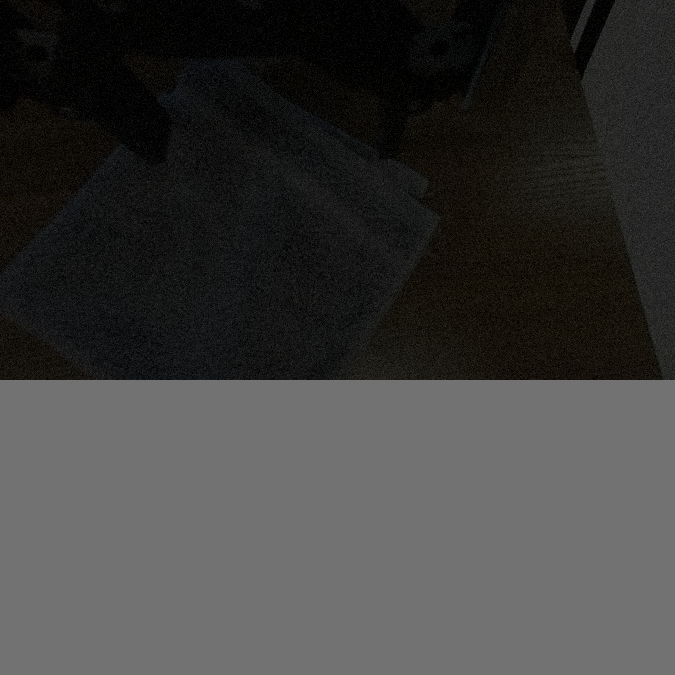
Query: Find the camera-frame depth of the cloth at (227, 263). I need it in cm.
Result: 22.2
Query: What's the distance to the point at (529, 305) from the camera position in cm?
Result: 24.0
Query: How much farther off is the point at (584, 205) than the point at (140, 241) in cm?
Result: 4.2
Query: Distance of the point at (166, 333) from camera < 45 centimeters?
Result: Yep
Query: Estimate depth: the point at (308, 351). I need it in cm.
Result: 21.7
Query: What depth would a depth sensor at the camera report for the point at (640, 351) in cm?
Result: 24.1
